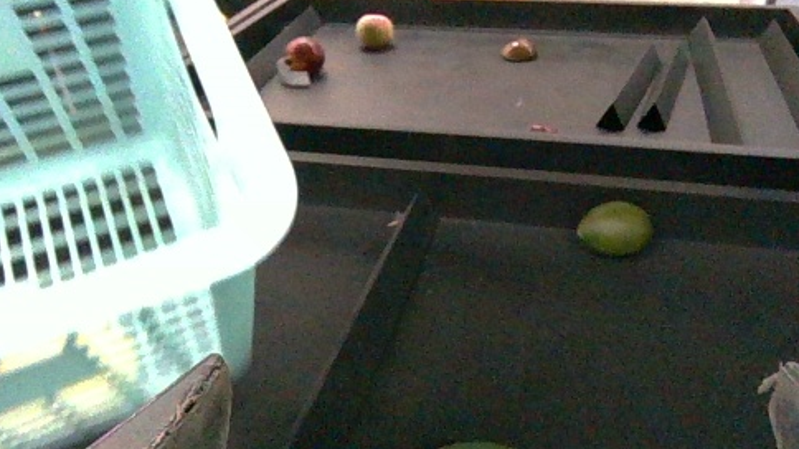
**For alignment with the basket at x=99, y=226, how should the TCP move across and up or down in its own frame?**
left 0.243 metres, down 0.146 metres

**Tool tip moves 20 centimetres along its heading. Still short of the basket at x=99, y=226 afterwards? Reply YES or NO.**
YES

